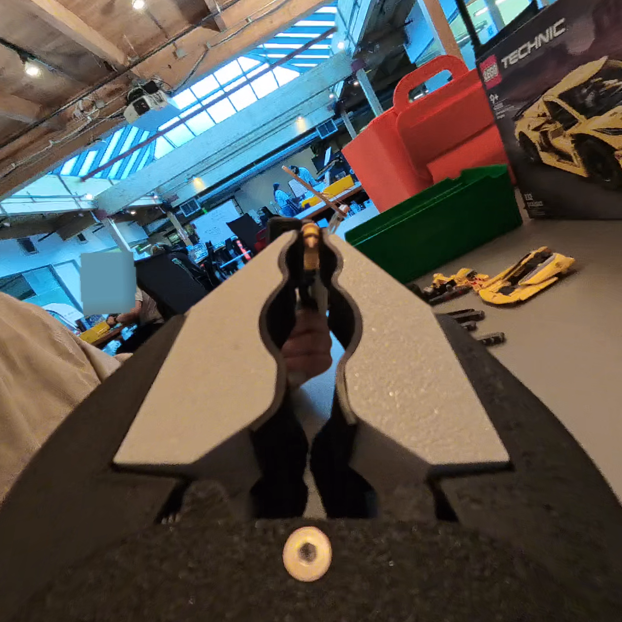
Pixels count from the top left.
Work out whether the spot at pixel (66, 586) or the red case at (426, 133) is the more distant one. the red case at (426, 133)
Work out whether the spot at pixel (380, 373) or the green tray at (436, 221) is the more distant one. the green tray at (436, 221)
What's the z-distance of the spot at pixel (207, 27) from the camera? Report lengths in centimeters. 455.7 cm
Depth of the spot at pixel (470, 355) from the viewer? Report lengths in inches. 3.3 in
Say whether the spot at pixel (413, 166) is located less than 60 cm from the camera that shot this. no
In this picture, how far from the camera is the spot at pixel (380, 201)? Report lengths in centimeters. 109.9 cm
